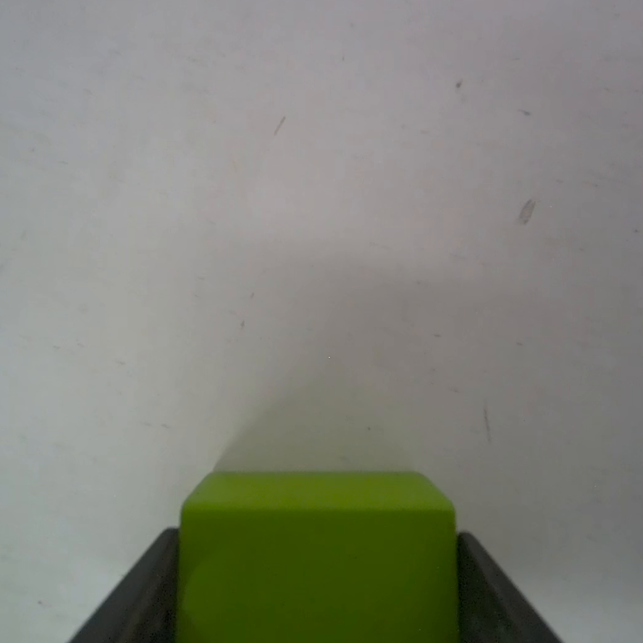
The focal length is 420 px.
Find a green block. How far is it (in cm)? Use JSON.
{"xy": [315, 559], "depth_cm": 8.6}
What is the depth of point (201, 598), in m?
0.084
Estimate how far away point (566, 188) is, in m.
0.134
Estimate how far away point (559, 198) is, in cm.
13.4
